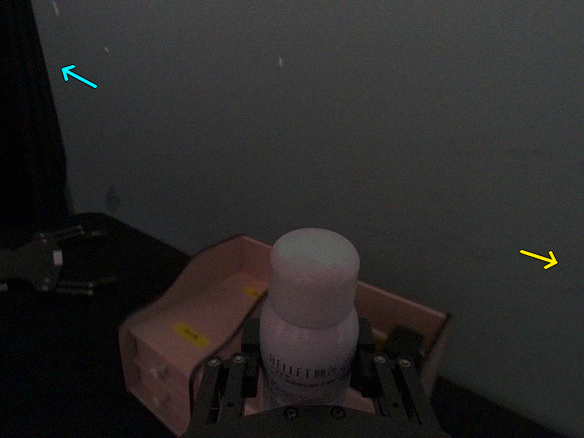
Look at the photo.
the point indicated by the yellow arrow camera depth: 363mm
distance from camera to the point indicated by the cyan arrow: 825mm
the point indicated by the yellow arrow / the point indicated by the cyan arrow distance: 1000mm
